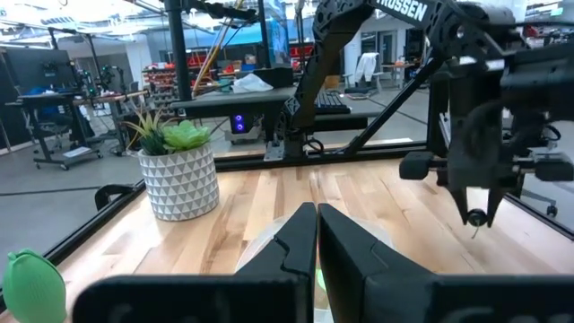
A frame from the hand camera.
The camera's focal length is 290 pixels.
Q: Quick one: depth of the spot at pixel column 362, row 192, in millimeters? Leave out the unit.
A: 590
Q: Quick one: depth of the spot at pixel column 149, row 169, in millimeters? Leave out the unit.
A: 528
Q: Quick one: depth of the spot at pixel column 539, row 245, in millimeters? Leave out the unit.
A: 383
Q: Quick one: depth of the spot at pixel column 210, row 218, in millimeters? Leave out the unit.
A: 543
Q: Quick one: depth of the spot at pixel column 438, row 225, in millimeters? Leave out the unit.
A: 452
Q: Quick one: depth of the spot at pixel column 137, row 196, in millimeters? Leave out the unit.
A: 674
